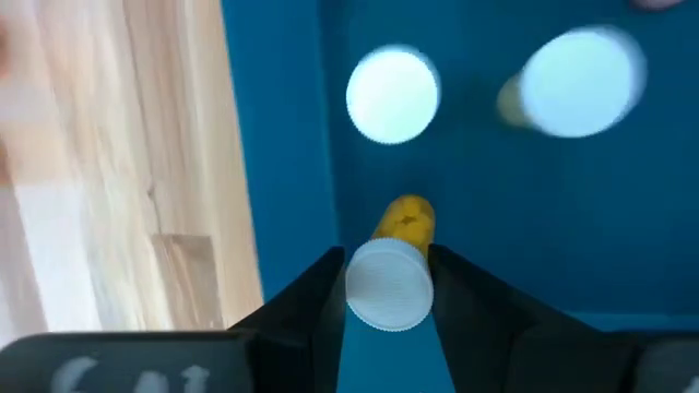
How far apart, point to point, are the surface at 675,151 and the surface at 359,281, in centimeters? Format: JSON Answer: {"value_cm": 14.5}
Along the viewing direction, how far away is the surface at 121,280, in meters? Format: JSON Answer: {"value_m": 0.215}
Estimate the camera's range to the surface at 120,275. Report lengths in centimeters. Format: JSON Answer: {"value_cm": 21.4}
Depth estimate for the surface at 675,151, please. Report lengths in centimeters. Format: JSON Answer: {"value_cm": 14.4}
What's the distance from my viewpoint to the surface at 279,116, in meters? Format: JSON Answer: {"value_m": 0.171}
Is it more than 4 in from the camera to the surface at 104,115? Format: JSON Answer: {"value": true}
